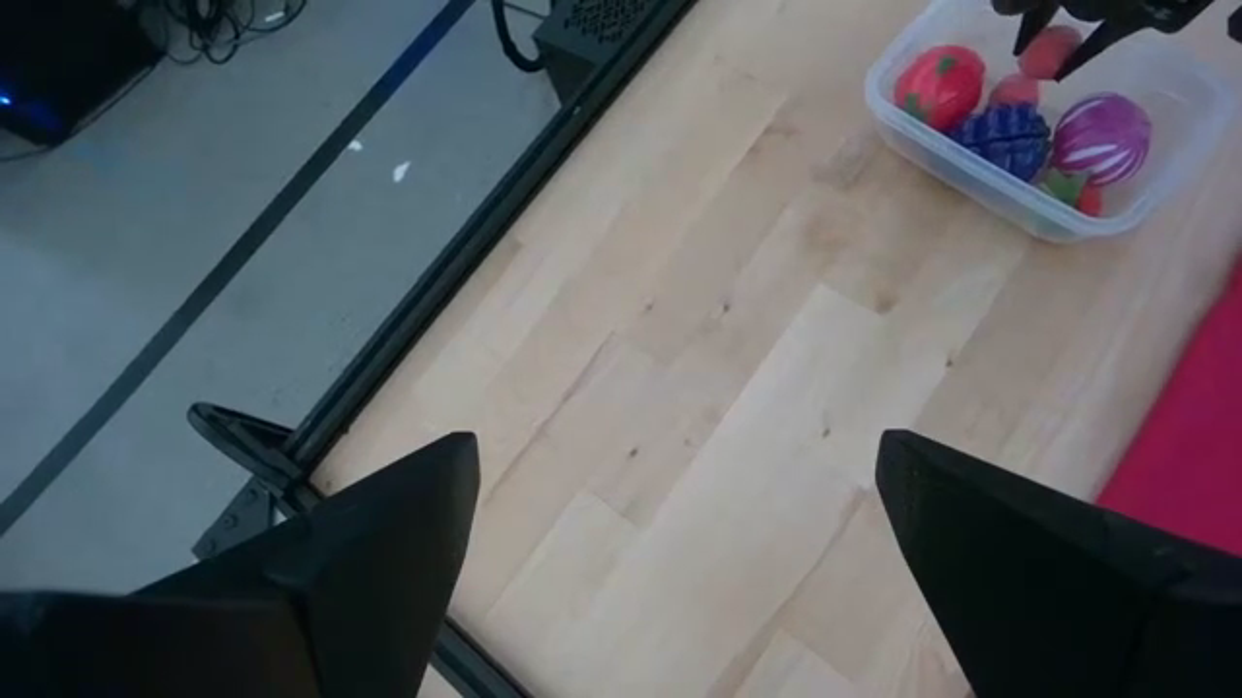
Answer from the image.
Query: What's the purple fruit @ 1101,138's width in mm?
Result: about 49 millimeters
Query: distance from camera to the red cloth @ 1175,485 in mm?
Result: about 329 millimeters
